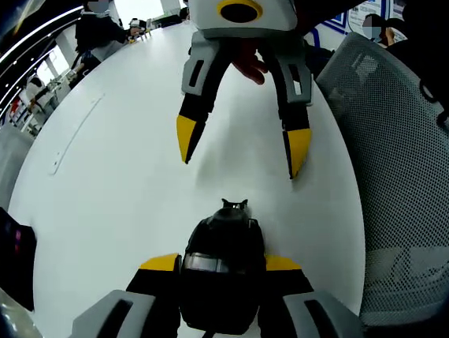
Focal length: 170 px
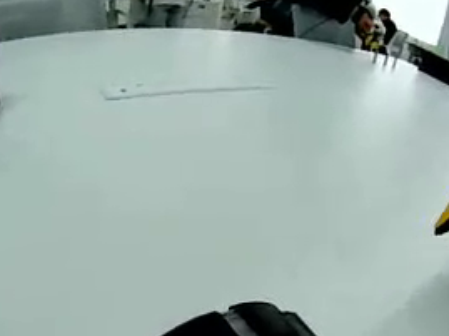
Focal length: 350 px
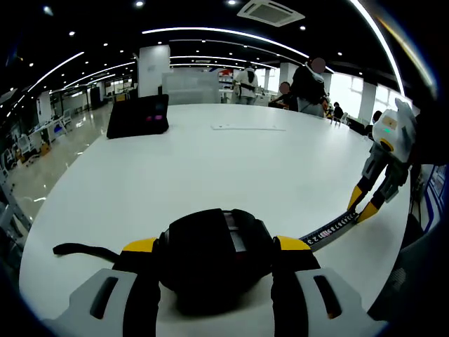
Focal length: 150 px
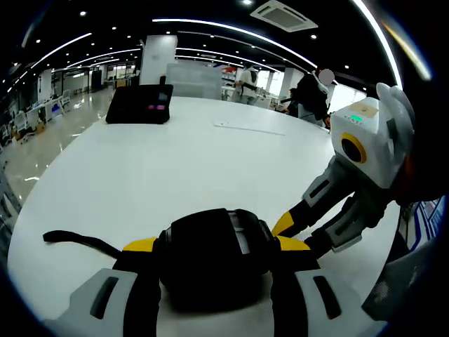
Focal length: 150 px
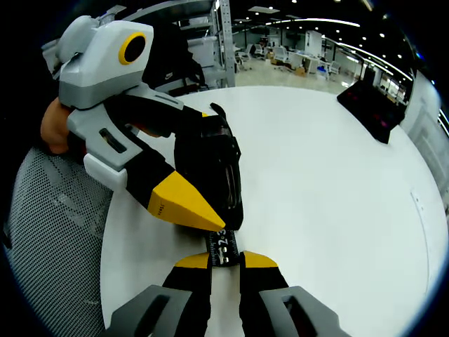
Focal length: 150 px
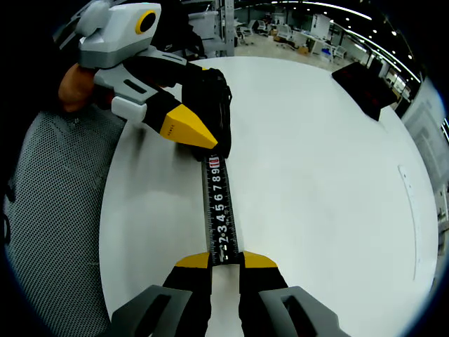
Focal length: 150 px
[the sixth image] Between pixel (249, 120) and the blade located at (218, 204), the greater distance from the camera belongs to pixel (249, 120).
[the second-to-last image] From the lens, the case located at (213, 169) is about 9.3 cm away.
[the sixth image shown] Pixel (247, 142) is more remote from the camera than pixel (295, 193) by 3.0 cm.
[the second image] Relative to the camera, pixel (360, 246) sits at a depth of 28.2 cm.
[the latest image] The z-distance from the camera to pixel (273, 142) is 18.2 cm.
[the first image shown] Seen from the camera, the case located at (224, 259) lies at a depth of 7.3 cm.
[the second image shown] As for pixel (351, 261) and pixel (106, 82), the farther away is pixel (106, 82).
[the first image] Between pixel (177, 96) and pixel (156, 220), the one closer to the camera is pixel (156, 220).
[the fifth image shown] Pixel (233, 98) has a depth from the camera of 32.4 cm.
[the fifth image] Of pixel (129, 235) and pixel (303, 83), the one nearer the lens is pixel (129, 235).
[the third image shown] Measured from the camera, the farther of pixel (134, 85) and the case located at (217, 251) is pixel (134, 85).
